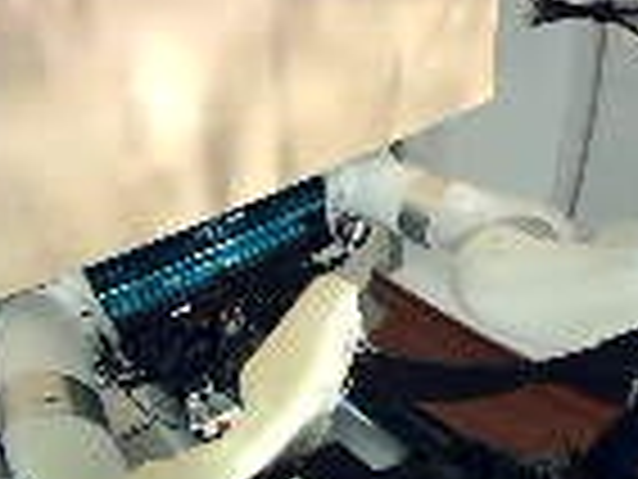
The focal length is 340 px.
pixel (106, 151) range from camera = 10.3 in.
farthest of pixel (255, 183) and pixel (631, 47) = Pixel (631, 47).
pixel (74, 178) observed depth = 10.1 in.
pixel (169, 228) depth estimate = 13.1 in.
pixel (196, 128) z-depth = 11.7 in.
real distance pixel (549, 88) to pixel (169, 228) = 44.1 in.
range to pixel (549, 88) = 34.1 in.
